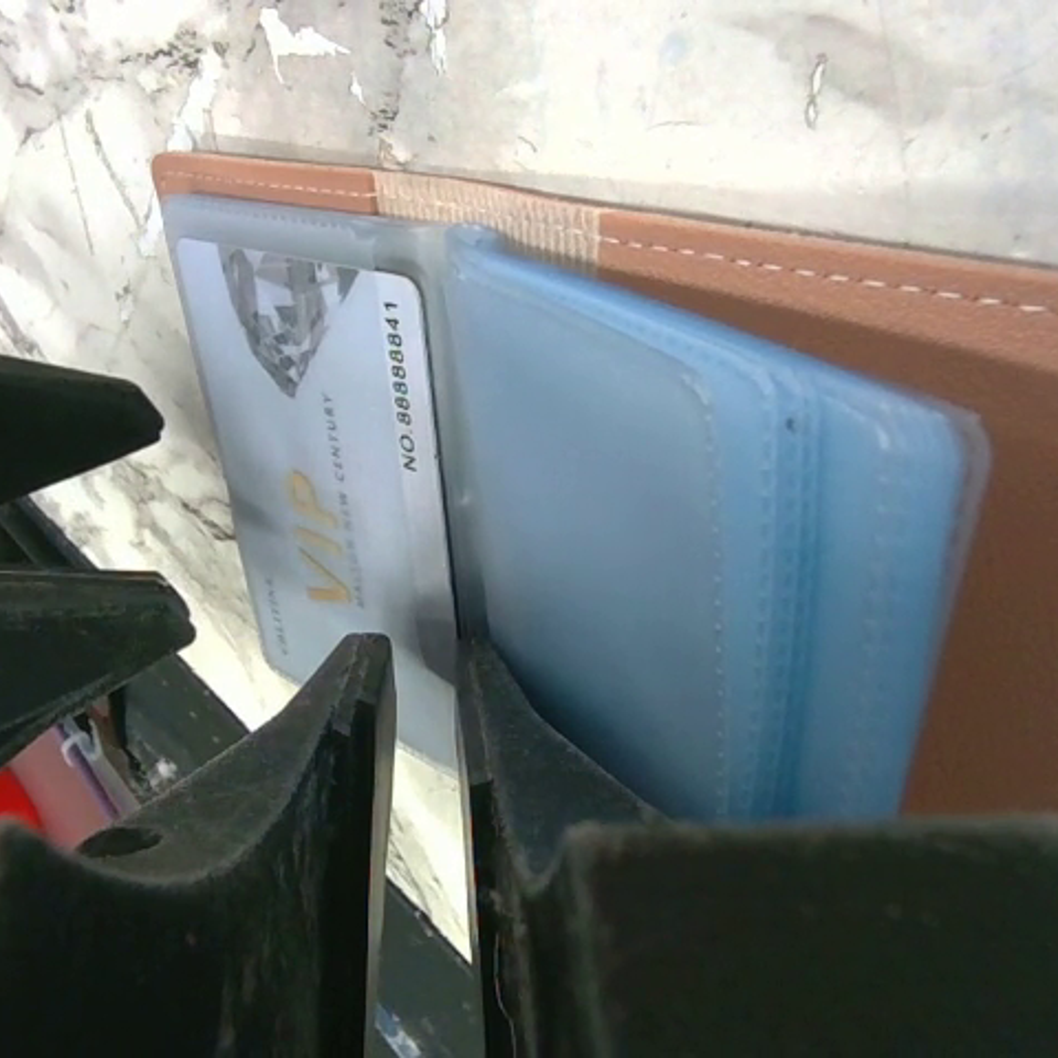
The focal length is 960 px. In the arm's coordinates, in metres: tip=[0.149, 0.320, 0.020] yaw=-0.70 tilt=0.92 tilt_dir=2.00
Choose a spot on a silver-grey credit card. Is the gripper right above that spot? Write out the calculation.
Silver-grey credit card: at (305, 329)
Where the gripper would land: (436, 649)
Gap right in the image ≈ -0.023 m
Gap up in the image ≈ 0.047 m
Image right, in the arm's axes = (cos(yaw), sin(yaw)) = (cos(-0.70), sin(-0.70)) = (0.765, -0.644)
Image up, in the arm's axes = (-sin(yaw), cos(yaw)) = (0.644, 0.765)
Move = gap right × image right + gap up × image up = -0.023 × (0.765, -0.644) + 0.047 × (0.644, 0.765) = (0.013, 0.051) m
Goal = tip + move = (0.149, 0.320) + (0.013, 0.051) = (0.162, 0.371) m
Distance to move = √(0.013² + 0.051²) = 0.053 m
Lined up (within 0.02 m)? 0.053 ≥ 0.02, so no
